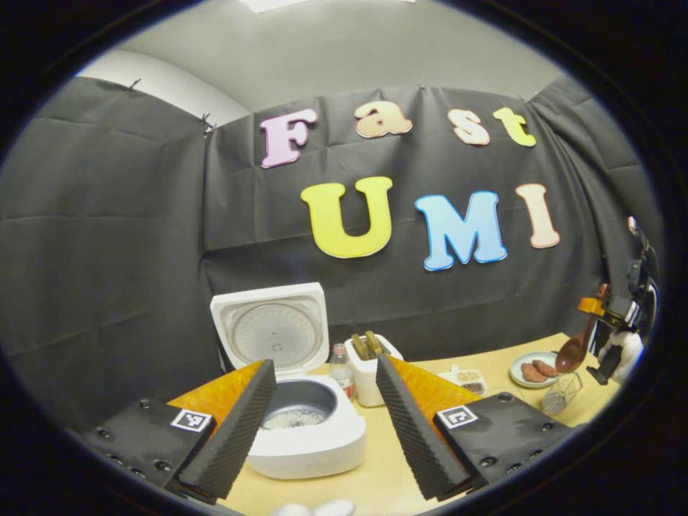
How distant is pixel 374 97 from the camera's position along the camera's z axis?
86.4 cm

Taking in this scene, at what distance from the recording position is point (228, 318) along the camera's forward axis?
44.0 cm

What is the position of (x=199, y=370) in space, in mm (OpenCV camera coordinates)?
(-626, 573, 746)

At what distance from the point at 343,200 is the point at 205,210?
27.18 inches

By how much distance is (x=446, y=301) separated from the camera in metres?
0.81

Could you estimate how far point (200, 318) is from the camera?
2.793ft

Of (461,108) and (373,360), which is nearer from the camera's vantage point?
(373,360)

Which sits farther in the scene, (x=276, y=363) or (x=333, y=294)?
(x=333, y=294)

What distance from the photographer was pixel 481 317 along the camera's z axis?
2.536 ft

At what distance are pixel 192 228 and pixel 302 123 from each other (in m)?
0.78

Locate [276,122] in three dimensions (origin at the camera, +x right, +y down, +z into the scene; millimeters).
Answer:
(-321, -791, 938)

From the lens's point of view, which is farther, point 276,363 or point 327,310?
point 327,310

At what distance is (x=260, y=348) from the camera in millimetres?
484

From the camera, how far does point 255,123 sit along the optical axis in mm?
965

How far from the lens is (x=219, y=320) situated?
431 mm

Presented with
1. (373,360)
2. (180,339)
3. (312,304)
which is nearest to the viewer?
(312,304)

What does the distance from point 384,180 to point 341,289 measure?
1.649 ft

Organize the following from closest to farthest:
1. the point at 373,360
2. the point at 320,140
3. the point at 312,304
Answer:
the point at 312,304
the point at 373,360
the point at 320,140

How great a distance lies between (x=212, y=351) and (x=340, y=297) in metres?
0.68

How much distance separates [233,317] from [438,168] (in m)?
0.92

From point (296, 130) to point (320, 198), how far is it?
0.45 meters

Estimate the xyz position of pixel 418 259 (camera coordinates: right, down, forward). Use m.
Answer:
(0.282, 0.004, 0.828)

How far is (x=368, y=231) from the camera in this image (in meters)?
0.86
